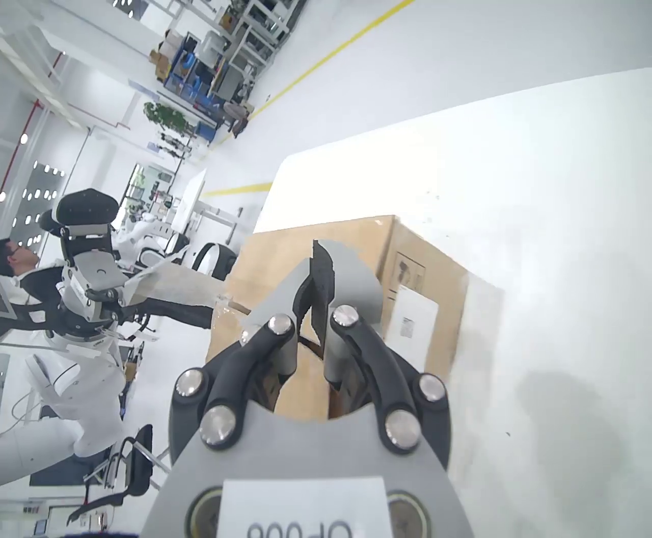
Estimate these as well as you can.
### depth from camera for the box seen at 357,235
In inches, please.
~8.7 in

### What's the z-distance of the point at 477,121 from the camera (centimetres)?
~33.2 cm

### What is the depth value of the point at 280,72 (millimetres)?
~3540 mm

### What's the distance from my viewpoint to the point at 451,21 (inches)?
~49.2 in

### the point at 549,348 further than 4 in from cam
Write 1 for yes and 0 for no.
1

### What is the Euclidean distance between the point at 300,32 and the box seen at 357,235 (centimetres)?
~465.0 cm

